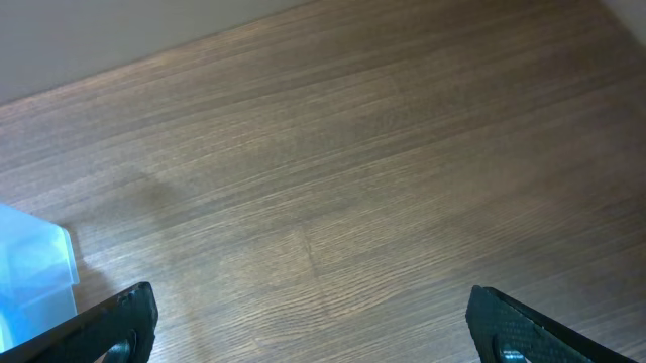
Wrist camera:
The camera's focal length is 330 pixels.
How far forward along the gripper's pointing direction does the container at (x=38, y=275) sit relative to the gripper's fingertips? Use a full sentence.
The along-axis distance from the fingertips to the container at (x=38, y=275) works out to 14.5 cm.

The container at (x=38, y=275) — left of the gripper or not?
yes

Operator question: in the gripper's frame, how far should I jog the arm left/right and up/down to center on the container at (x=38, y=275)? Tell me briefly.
Move the gripper 24.2 cm left and 11.9 cm down.

